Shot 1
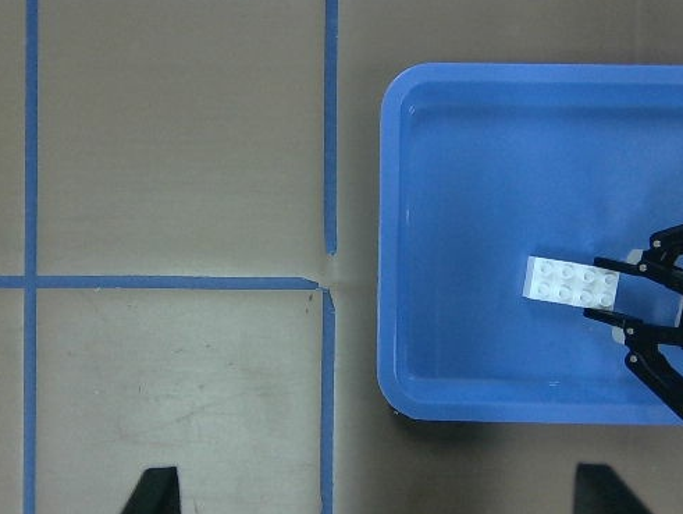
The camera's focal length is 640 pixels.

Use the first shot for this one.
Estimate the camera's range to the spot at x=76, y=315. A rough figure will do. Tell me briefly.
Somewhere near 52 cm.
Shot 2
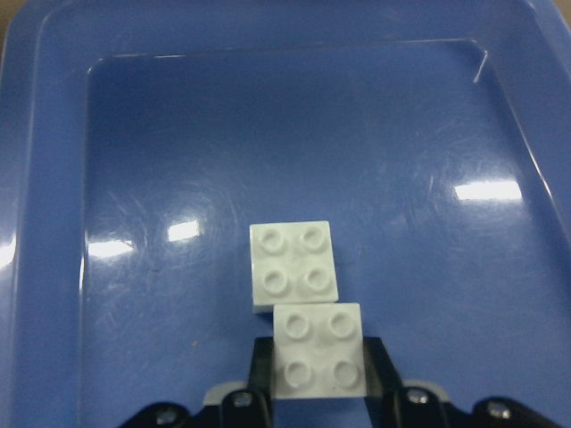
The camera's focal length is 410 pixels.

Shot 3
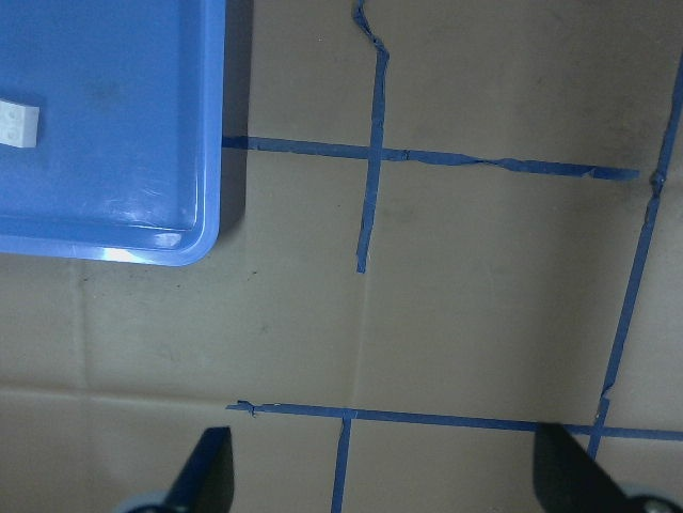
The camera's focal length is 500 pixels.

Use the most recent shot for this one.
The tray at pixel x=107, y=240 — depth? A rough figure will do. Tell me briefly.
Roughly 40 cm from the viewpoint.
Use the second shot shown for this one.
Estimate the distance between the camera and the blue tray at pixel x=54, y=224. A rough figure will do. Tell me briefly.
About 16 cm.
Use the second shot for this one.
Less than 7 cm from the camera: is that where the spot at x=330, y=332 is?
no
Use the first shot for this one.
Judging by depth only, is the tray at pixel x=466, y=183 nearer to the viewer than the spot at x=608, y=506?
no
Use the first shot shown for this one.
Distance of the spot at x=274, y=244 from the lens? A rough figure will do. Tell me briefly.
51 cm from the camera.
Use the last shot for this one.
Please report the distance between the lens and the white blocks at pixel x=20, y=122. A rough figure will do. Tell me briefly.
About 38 cm from the camera.
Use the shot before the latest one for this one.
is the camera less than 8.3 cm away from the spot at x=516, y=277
no
